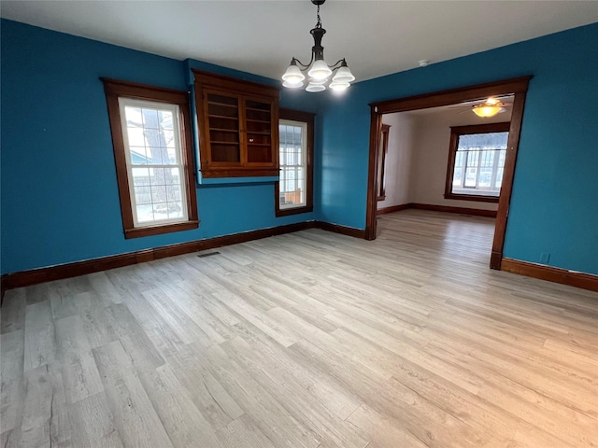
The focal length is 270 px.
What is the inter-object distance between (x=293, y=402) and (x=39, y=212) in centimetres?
355

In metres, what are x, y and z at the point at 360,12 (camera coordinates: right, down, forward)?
(0.59, -2.04, 2.60)

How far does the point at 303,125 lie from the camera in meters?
5.66

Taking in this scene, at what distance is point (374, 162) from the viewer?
4.89m

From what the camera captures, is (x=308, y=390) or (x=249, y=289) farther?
(x=249, y=289)

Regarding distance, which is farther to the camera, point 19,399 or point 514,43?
point 514,43

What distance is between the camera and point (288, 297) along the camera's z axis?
9.49 feet

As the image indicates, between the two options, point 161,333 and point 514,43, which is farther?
point 514,43

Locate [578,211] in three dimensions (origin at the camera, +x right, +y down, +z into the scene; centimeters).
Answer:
(320, -14, 309)

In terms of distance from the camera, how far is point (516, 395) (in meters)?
1.66

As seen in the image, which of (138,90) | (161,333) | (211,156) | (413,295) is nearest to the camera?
(161,333)

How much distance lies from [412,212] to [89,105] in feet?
25.8

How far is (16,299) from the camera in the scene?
281 cm

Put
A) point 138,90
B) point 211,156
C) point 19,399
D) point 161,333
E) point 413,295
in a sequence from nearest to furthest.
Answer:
point 19,399, point 161,333, point 413,295, point 138,90, point 211,156

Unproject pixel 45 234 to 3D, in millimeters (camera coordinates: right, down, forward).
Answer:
(-2990, 127, 3182)

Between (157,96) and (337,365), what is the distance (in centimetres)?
397

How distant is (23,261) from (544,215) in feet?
20.3

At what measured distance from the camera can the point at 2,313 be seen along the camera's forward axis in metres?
2.54

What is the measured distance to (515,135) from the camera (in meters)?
3.40

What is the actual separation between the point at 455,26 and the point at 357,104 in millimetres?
2217

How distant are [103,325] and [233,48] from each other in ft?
11.3

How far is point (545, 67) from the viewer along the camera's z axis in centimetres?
311

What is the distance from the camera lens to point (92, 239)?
349 cm
